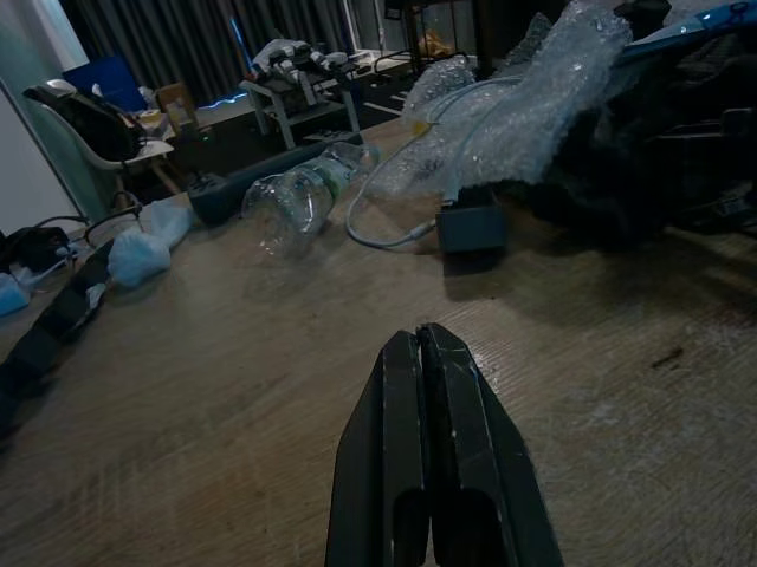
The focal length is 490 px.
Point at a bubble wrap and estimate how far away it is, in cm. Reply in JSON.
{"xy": [447, 76], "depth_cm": 50.7}
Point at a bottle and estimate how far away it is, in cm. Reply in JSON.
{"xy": [288, 206], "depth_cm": 38.2}
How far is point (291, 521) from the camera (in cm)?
19.7
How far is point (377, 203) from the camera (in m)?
0.438
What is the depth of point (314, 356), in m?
0.282
